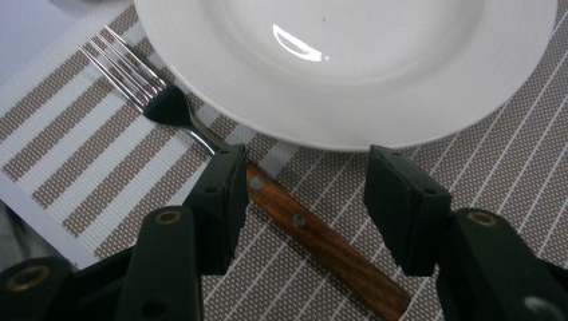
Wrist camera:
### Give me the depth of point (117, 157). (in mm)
153 mm, roughly.

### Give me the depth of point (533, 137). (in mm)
164 mm, roughly.

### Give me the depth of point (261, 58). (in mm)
156 mm, roughly.

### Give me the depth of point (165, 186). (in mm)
151 mm, roughly.

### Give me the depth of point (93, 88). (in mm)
162 mm, roughly.

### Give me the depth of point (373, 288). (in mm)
133 mm, roughly.

